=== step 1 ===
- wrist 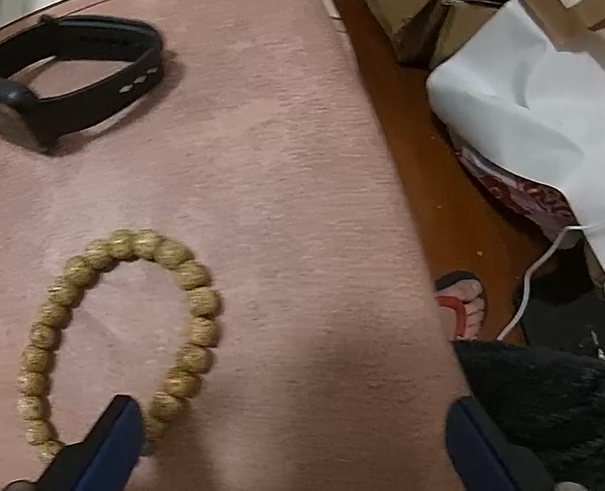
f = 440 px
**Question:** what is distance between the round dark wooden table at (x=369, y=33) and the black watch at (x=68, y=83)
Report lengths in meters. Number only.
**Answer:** 0.653

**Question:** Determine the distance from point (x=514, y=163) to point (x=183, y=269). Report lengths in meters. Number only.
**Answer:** 0.485

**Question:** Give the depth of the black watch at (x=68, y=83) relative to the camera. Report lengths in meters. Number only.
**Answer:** 0.152

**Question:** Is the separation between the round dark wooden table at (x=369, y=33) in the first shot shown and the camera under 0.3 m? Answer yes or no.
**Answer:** no

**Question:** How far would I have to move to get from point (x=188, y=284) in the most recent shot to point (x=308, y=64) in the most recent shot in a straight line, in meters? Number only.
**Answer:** 0.094

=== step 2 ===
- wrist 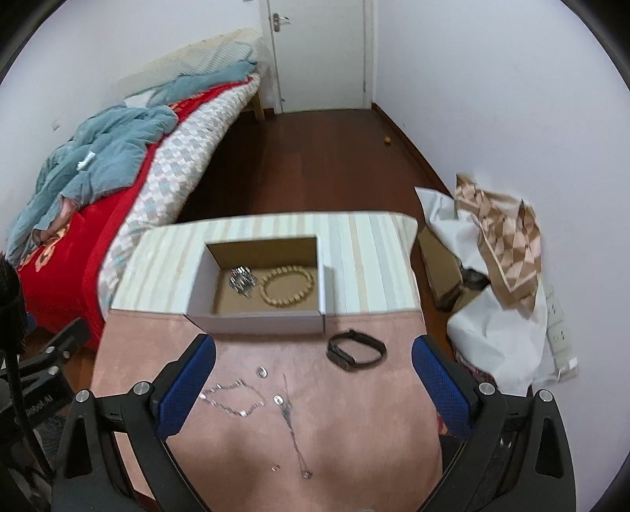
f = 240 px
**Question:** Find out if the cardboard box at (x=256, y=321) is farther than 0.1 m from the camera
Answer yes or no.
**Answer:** yes

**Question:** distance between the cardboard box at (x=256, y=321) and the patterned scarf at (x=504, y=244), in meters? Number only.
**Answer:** 0.746

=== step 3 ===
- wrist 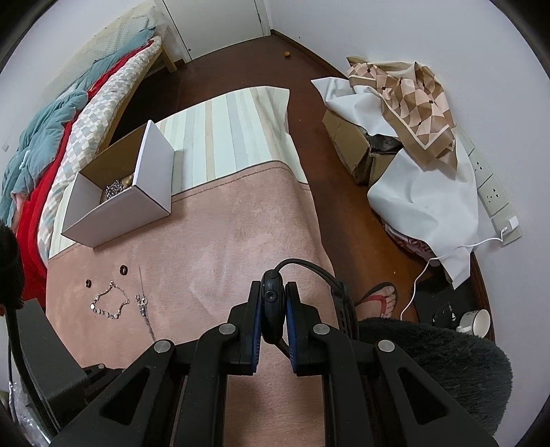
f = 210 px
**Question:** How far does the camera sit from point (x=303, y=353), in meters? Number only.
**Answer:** 0.071

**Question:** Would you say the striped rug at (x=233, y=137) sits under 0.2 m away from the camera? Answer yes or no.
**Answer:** no

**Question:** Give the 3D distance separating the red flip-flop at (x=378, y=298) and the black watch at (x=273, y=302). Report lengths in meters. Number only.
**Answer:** 0.551

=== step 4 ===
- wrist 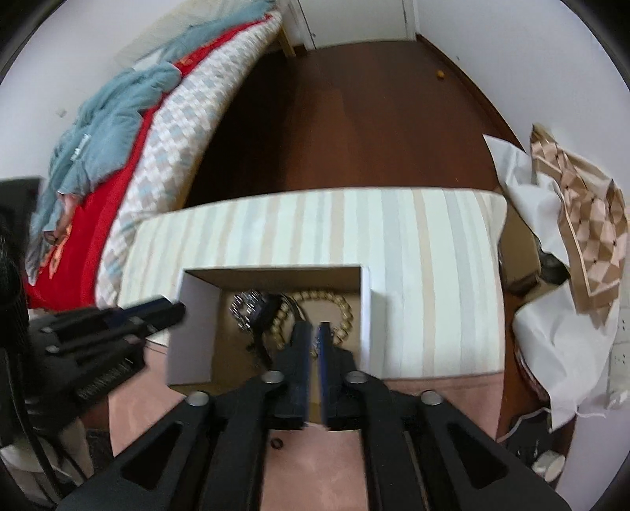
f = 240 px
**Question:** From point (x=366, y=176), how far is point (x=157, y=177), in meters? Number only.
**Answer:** 0.690

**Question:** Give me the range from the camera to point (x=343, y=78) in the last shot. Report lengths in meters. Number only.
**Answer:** 1.130

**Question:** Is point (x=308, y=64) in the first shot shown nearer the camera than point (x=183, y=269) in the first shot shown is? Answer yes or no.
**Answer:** no

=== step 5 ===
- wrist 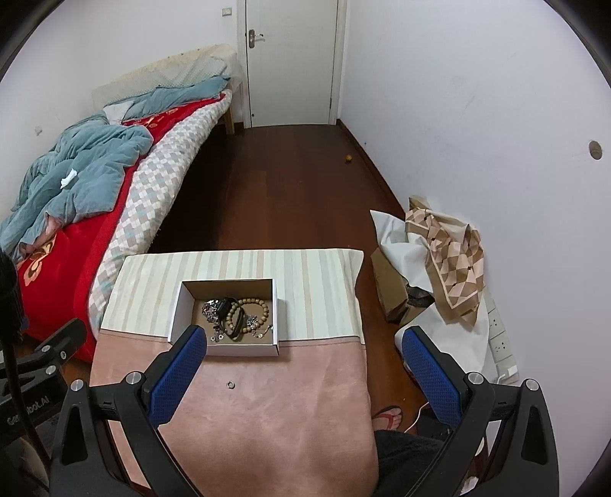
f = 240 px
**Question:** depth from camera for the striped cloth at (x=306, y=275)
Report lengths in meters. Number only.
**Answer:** 0.500

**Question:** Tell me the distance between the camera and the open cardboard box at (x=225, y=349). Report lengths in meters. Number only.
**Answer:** 0.348

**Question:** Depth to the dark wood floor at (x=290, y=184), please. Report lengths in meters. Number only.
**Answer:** 1.469

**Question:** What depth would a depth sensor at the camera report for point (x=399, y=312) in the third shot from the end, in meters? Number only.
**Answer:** 0.523

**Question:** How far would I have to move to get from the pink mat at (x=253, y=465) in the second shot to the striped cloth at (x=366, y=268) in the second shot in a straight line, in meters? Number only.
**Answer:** 0.342

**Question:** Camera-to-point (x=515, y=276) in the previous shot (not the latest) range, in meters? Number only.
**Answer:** 0.469

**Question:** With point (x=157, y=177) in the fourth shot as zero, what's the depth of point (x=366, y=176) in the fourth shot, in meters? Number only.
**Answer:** 0.419

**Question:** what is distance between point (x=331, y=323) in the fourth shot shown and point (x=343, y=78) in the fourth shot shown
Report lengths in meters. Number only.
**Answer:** 1.508

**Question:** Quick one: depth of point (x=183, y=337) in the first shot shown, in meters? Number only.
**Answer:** 0.137

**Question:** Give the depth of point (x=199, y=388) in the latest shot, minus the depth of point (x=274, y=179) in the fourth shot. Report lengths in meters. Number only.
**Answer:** -0.596

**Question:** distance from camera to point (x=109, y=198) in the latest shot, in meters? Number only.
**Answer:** 0.545

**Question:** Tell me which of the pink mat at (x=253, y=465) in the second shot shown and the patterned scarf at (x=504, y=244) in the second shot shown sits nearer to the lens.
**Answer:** pink mat

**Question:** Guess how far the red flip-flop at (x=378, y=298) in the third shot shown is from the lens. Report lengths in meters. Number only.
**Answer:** 0.534

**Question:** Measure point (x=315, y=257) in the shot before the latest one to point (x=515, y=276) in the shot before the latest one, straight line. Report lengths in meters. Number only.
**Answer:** 0.563

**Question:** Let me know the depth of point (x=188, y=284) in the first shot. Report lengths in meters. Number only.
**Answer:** 0.137

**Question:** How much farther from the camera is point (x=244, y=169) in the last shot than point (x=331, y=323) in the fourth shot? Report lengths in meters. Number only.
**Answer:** 1.333

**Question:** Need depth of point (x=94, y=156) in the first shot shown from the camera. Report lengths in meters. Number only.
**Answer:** 0.147

